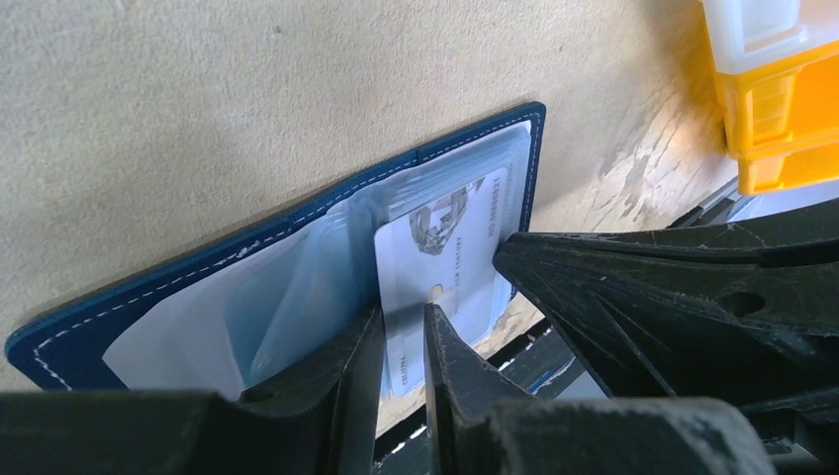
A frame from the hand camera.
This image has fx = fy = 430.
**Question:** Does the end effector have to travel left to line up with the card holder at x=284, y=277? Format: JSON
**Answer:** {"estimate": true}

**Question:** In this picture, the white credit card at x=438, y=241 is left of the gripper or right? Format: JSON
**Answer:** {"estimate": "right"}

